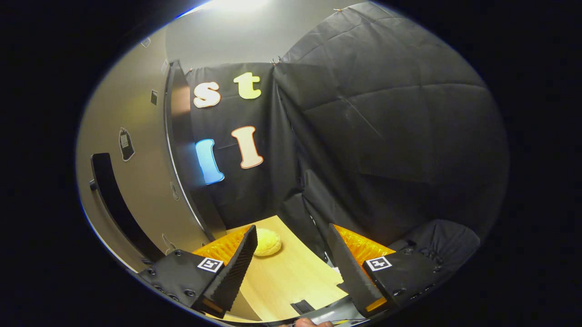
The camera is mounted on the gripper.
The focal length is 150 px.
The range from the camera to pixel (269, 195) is 104.7 cm.
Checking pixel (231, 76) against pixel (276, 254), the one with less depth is pixel (276, 254).
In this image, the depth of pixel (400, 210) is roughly 42.6 cm.
